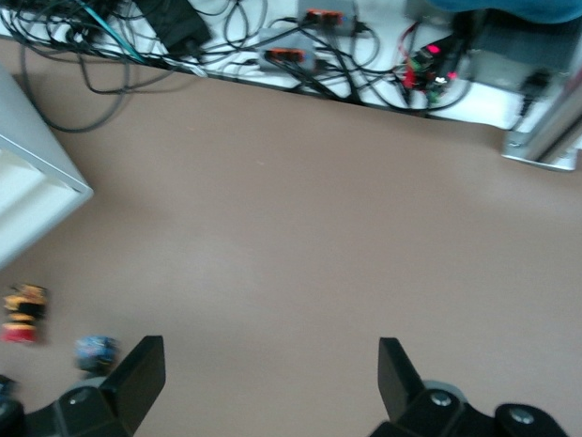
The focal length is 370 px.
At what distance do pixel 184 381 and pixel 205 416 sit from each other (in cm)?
5.0

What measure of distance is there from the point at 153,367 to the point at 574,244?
1.619 ft

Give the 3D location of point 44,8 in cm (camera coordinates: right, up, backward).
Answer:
(-47.3, 40.2, -69.9)

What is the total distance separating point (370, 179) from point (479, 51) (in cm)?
22.4

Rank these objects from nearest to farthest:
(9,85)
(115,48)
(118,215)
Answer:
(118,215) < (9,85) < (115,48)

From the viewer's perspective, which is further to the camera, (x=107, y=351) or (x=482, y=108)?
(x=482, y=108)

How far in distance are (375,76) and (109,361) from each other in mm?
554

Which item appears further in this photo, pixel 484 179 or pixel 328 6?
pixel 328 6

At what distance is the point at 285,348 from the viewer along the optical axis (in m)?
0.45

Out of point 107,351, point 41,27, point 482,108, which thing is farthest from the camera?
point 41,27

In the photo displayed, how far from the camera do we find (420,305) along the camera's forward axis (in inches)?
17.38

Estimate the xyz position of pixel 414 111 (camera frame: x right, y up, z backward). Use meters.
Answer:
(0.181, 0.157, -0.530)

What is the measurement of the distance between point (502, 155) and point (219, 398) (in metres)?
0.48

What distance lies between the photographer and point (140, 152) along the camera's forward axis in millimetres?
587

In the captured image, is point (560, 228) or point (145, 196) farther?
point (145, 196)

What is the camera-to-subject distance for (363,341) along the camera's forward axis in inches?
17.29

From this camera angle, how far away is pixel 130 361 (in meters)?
0.13

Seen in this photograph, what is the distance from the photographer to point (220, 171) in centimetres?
55.0

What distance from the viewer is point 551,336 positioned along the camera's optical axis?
0.41 metres

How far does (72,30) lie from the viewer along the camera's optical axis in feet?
2.25

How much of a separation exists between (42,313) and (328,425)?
0.42 m

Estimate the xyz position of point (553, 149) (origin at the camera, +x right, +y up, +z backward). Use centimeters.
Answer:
(31.2, 8.2, -42.7)

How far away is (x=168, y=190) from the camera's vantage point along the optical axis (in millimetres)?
555
